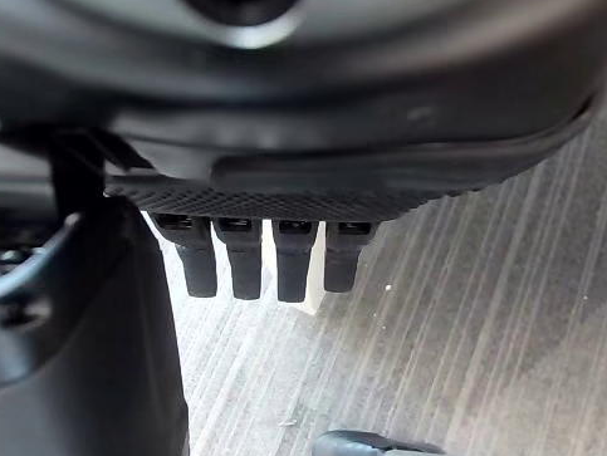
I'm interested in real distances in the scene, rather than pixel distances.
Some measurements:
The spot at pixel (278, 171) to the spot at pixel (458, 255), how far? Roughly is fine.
About 64cm.
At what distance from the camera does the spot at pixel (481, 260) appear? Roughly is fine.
I'd estimate 64cm.
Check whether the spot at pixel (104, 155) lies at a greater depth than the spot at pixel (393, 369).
No.
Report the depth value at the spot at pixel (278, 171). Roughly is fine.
That's 7cm.
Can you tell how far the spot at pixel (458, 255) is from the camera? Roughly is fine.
It's about 65cm away.
